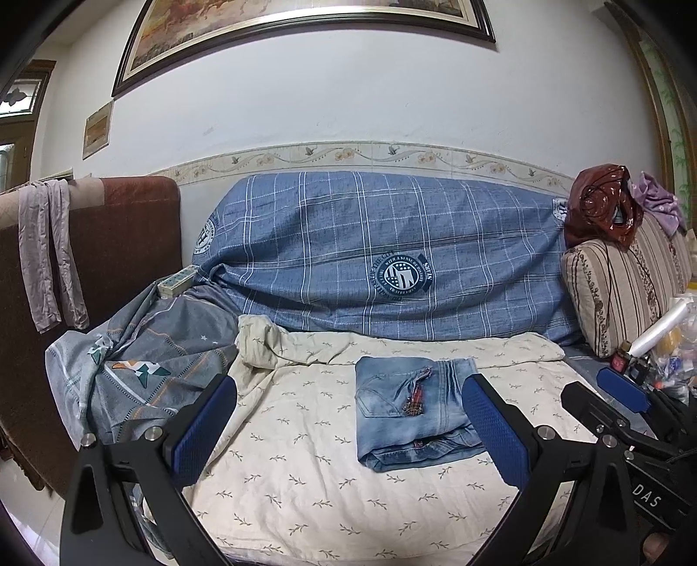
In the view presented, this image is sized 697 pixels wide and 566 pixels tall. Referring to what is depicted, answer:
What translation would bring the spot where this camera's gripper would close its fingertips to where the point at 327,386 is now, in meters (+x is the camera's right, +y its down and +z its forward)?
(-0.038, 0.134, 0.371)

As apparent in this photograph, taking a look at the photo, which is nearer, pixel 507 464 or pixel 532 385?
pixel 507 464

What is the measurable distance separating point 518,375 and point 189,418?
590mm

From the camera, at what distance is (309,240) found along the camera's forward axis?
2.225 ft

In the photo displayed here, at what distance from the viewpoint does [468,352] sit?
22.60 inches

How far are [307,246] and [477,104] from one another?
88.3 cm

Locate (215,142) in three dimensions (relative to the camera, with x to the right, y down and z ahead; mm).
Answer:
(-529, -632, 843)

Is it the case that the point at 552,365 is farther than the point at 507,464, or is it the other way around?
the point at 552,365

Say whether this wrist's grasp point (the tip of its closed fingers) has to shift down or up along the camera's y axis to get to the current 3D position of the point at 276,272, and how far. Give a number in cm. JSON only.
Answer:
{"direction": "up", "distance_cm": 10.4}

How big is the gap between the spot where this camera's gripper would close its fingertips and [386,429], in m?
0.243

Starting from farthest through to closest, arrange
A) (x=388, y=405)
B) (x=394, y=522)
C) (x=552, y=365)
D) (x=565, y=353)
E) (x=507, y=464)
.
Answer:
(x=565, y=353) → (x=552, y=365) → (x=388, y=405) → (x=394, y=522) → (x=507, y=464)

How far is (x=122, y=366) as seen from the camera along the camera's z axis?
1.020 feet

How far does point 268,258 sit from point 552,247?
836 mm

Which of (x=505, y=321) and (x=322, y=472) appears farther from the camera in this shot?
(x=505, y=321)

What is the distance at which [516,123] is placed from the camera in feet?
2.473

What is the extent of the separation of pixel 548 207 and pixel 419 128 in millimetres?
529

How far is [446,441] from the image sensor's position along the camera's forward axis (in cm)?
31.3

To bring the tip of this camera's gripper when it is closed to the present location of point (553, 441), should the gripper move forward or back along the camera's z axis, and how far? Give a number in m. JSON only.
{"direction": "back", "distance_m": 0.075}

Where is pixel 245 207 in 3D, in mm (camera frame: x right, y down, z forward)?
(-285, -257, 676)

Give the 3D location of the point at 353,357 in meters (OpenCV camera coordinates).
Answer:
(0.013, 0.129, 0.593)

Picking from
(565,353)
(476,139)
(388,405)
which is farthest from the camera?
(476,139)

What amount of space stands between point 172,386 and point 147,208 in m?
0.730

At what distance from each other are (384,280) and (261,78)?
94.4 centimetres

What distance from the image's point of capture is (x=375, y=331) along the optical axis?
25.32 inches

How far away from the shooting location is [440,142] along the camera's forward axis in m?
0.818

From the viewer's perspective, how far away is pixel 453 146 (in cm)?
82.0

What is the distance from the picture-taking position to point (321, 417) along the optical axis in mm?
420
